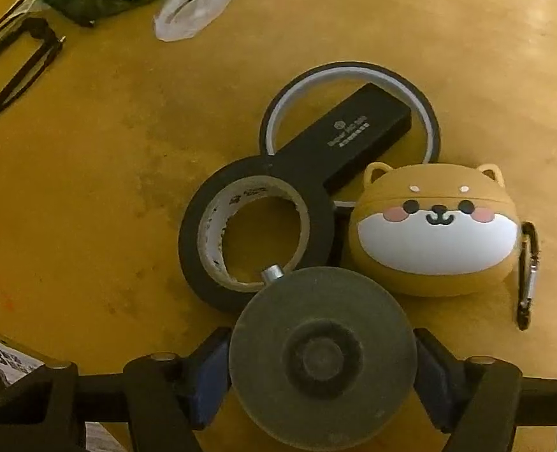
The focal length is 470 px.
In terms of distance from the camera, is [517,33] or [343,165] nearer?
[343,165]

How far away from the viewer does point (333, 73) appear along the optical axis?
24.4 centimetres

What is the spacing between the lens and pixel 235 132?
0.271 metres

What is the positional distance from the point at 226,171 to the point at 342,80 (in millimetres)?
90

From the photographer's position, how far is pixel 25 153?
12.29 inches

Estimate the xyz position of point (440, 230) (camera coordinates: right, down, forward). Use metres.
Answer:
(0.059, 0.002, 0.167)

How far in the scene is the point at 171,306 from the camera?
22.7 centimetres

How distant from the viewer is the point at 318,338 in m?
0.134

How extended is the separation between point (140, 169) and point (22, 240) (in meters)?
0.091

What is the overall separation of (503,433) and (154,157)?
250mm

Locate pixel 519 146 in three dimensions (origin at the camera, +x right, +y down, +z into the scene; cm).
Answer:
(12.6, -4.2, 22.6)

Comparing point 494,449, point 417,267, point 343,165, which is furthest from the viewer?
point 343,165

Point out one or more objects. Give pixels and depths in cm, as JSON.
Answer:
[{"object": "desk", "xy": [75, 197], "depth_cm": 27.7}, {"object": "round grey disc", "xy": [324, 365], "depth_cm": 13.3}, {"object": "tape roll", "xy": [257, 244], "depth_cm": 23.1}]

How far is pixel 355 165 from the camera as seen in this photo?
22.9 centimetres

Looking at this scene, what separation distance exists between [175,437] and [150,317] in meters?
0.166

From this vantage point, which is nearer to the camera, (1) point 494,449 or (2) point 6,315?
(1) point 494,449

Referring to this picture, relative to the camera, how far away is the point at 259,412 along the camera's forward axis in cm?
13.4

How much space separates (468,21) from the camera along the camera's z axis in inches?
10.99
